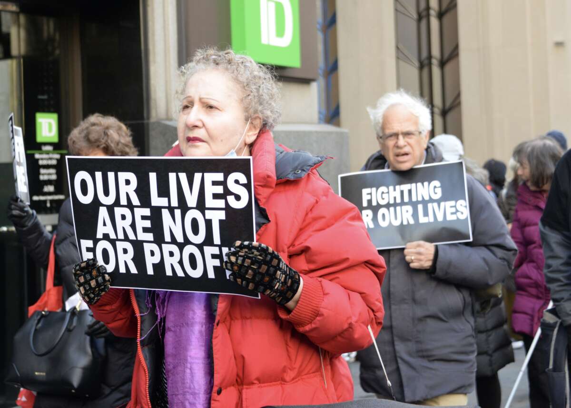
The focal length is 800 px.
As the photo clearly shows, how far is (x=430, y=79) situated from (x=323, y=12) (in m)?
2.38

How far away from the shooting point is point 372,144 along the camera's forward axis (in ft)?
36.1

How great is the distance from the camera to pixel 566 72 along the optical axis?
12.9 meters

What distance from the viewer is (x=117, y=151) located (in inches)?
164

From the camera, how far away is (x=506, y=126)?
12.6 m

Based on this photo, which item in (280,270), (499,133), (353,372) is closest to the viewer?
(280,270)

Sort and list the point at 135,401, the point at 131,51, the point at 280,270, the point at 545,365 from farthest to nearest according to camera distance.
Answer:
the point at 131,51
the point at 545,365
the point at 135,401
the point at 280,270

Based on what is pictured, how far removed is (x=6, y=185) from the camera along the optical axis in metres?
5.74

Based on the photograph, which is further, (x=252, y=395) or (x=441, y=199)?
(x=441, y=199)

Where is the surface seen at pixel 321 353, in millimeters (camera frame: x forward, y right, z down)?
(2500, 112, 468)

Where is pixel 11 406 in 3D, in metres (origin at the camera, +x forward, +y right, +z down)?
(5.86, -2.01, 1.48)

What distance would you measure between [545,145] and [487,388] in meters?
1.90

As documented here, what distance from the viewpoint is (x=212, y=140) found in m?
2.52

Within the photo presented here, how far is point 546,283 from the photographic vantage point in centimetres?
389

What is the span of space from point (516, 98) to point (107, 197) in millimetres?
11038

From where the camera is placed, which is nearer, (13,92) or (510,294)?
(13,92)

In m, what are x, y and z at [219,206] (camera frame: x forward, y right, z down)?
(2.32, -0.19, 0.01)

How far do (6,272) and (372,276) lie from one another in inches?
158

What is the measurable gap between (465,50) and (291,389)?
35.9 feet

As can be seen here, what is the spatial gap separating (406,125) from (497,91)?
885cm

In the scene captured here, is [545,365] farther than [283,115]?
No

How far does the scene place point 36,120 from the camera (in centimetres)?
586

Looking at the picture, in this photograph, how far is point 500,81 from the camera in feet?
41.2
